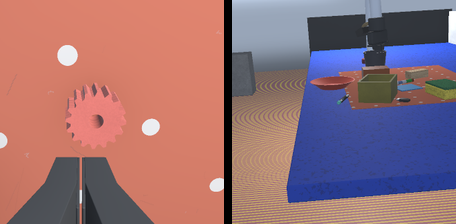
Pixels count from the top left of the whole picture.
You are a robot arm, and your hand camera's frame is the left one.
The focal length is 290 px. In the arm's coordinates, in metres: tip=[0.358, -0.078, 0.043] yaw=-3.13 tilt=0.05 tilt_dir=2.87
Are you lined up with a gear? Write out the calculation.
Gear: at (96, 124)
Where the gripper would land: (76, 138)
Offset right in the image ≈ 0.009 m
Offset up in the image ≈ 0.005 m
Image right, in the arm's axes = (cos(yaw), sin(yaw)) = (cos(-3.13), sin(-3.13)) = (-1.000, -0.012)
Image up, in the arm's axes = (-sin(yaw), cos(yaw)) = (0.012, -1.000)
Move = offset right * image right + offset up * image up = 0.009 * (-1.000, -0.012) + 0.005 * (0.012, -1.000) = (-0.009, -0.005) m
New position = tip + move = (0.358, -0.078) + (-0.009, -0.005) = (0.349, -0.083) m
Length of the move = sqrt((-0.009)^2 + (-0.005)^2) = 0.010 m
Lined up (within 0.02 m)? 0.010 < 0.02, so yes
